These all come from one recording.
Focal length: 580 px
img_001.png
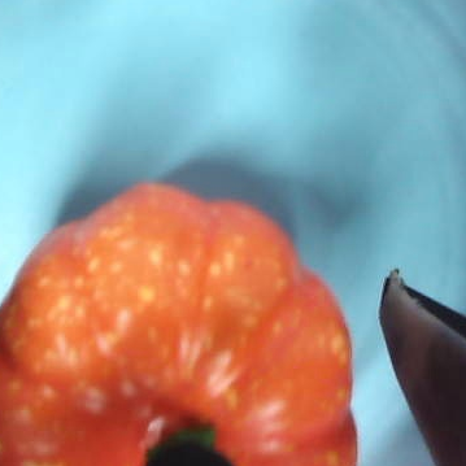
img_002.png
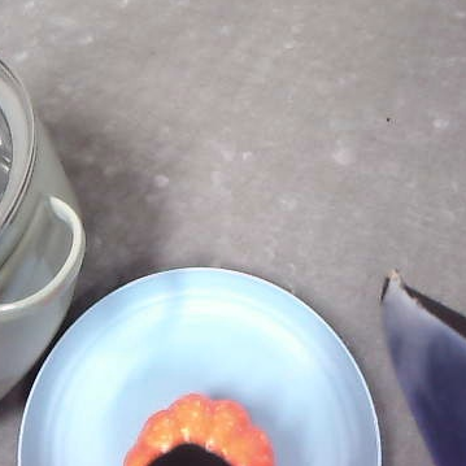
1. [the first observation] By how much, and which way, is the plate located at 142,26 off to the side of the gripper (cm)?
Should be 1.0 cm left.
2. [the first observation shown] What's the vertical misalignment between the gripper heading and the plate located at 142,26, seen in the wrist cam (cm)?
5.4 cm up.
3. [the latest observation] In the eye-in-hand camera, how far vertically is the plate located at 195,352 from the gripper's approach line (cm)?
It's 16.7 cm down.
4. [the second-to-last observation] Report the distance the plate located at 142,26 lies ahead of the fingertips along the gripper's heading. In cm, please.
Approx. 4.6 cm.
